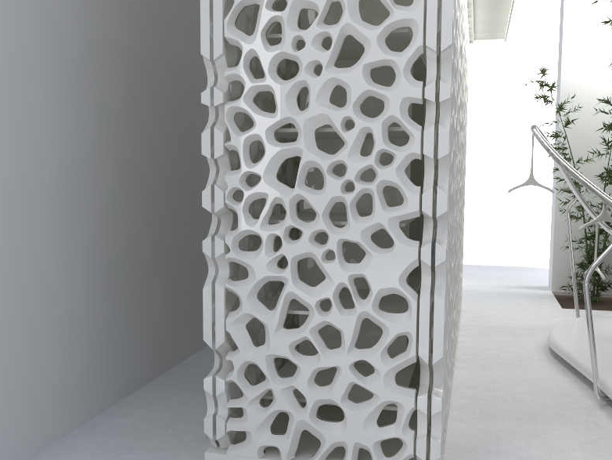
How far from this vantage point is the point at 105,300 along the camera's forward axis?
465 centimetres

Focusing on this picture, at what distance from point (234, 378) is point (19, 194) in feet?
5.02

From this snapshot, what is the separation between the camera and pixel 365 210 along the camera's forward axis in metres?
4.38

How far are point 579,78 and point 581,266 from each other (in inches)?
98.5

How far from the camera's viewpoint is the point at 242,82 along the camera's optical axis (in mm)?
3580

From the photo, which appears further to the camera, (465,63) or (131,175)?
(465,63)

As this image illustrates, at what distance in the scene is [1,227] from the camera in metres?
3.62

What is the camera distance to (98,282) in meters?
4.56

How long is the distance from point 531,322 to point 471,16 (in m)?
3.31

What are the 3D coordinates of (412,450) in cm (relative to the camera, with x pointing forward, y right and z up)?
(347, 54, -111)

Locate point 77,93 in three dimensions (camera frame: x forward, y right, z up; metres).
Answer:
(4.28, -1.41, 0.84)

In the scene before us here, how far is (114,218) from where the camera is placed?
475 cm

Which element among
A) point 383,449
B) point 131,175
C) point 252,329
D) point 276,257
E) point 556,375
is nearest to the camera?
point 276,257

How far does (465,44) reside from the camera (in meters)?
5.92

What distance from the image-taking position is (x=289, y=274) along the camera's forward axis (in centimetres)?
355

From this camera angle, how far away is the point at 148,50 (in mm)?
5191

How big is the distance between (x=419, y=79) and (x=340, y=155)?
2.04m

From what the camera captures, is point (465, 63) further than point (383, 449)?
Yes

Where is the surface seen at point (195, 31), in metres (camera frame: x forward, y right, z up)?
(6.04, -0.96, 1.71)

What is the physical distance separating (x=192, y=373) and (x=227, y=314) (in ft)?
6.77

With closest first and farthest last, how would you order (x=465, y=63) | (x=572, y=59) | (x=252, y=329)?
1. (x=252, y=329)
2. (x=465, y=63)
3. (x=572, y=59)

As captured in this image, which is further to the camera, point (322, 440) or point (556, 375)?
point (556, 375)

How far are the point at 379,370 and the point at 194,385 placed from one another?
220 cm
